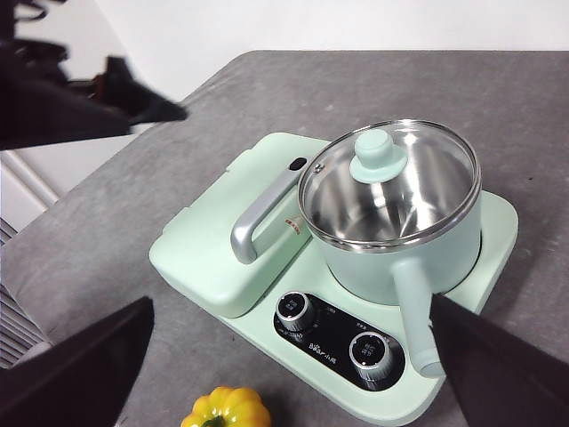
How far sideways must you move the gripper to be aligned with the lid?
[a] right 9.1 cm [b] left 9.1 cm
a
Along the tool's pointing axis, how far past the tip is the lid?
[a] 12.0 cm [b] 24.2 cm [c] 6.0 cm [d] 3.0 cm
b
